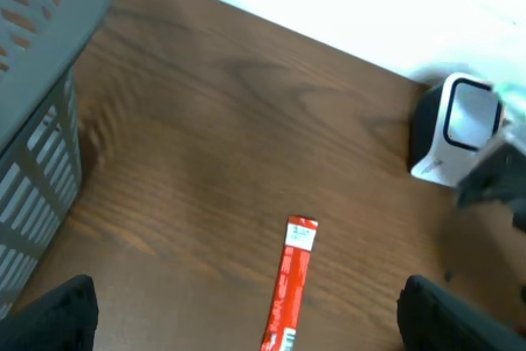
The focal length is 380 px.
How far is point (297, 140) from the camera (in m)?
0.478
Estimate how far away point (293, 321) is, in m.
0.391
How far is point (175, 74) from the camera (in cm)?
47.1
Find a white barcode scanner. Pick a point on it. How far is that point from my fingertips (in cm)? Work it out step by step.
Where the fingertips would meet: pixel (244, 295), depth ≈ 9.5 cm
White barcode scanner: pixel (456, 119), depth ≈ 45.5 cm
Forward = object depth − fingertip depth = 45.5 − 9.5 = 36.0 cm
Right of the fingertips ≈ 25.2 cm
Down from the fingertips ≈ -8.3 cm
Distance = √(forward² + right² + down²) = √(36.0² + 25.2² + (-8.3)²) = 44.7 cm
